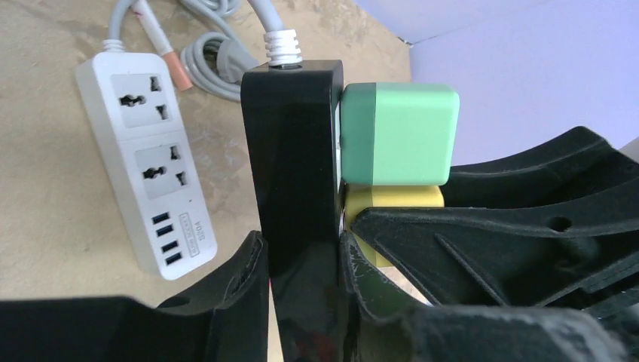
Using a camera frame where z increases straight out from the lens, is the z value of the white power strip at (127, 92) larger than that of the green plug? yes
Would the white power strip lead if the white power strip and the green plug got reeled in toward the camera together? no
After the wrist spins the camera 360 degrees about its viewing axis, where does the white power strip appear, right or left? left
If the image were rotated by 180 degrees, would the green plug lie to the left or right of the white power strip? left
